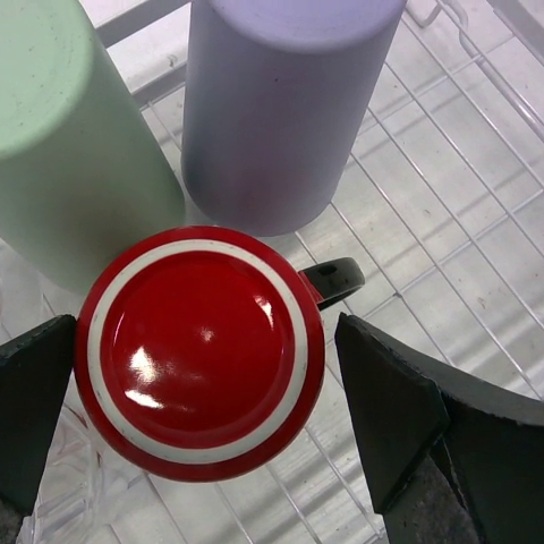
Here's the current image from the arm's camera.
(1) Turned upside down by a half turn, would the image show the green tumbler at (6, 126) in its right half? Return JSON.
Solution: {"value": "yes"}
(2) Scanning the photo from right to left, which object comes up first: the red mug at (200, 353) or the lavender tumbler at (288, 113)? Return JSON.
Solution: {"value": "the lavender tumbler"}
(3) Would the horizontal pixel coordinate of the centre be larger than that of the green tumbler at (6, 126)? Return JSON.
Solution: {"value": "yes"}
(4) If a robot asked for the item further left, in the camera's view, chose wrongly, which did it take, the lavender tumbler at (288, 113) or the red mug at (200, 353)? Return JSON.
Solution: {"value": "the lavender tumbler"}
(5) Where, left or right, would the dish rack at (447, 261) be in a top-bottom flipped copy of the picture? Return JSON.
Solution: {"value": "right"}
